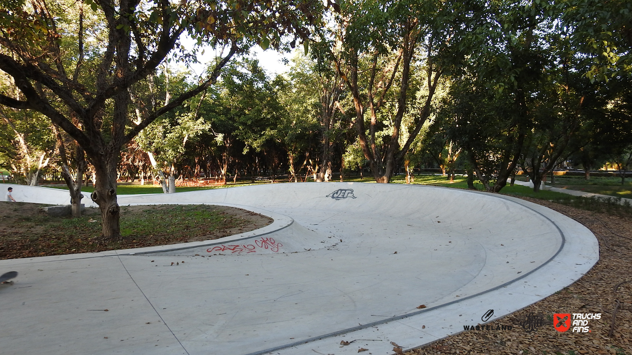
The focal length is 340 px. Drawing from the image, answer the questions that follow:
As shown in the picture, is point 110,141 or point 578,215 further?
point 578,215

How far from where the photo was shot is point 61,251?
6.32 metres

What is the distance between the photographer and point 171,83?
20.6 m

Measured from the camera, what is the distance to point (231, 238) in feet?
23.9

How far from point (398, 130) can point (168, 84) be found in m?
13.0

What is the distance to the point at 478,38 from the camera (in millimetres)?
8766

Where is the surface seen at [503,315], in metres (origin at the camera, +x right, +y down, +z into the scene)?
(1.83, 1.34, 3.34)

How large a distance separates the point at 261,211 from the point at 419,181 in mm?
26785

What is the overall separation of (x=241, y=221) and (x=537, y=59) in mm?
12257

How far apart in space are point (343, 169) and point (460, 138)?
86.3 ft

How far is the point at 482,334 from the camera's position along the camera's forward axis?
2.97 m

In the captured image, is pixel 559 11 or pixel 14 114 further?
pixel 14 114

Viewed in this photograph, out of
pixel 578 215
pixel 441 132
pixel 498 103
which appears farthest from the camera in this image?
pixel 441 132

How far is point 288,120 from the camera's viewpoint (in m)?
28.6

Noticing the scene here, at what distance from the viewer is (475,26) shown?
1081cm

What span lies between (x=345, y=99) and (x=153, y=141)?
14816mm

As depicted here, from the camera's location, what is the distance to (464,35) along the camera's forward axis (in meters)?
10.2

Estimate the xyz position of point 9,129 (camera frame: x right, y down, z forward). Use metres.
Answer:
(-18.18, -2.88, 20.39)

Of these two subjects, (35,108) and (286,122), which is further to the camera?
(286,122)

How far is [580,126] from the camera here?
17.0m

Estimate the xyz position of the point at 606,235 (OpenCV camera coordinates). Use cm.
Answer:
(569, 113, 671)

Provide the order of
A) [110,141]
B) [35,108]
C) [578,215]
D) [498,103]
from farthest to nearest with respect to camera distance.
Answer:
[498,103]
[578,215]
[110,141]
[35,108]

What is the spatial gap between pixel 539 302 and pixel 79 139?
299 inches
